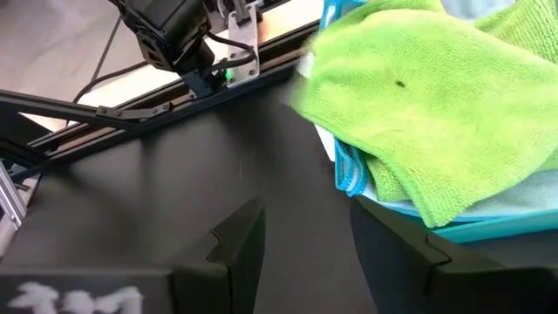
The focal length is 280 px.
- Is the green towel seen at x=437, y=104 beyond where the jaws end up after a 18 centimetres advance along their pointing direction?
- nope
- How big is the sideways gap from the hand to the green towel seen at x=437, y=104, and which way?
- right by 10.4 centimetres
- If I want the jaws centered on the green towel seen at x=437, y=104 vertically in the wrist view, how far up or down do I go?
- up by 2.1 centimetres
